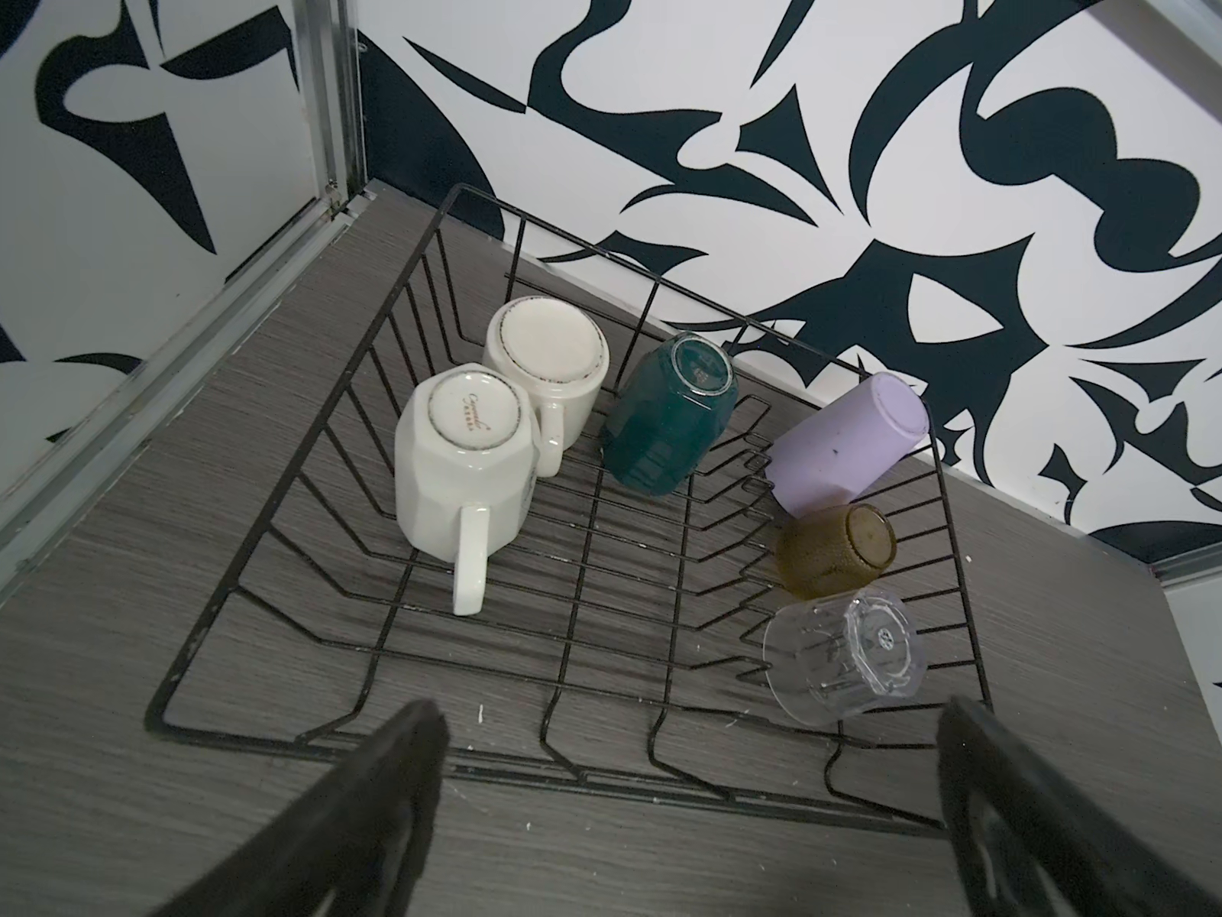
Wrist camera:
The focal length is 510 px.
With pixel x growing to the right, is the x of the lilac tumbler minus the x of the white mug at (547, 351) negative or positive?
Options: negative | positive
positive
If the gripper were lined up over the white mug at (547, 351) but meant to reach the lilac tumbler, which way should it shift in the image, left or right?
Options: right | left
right
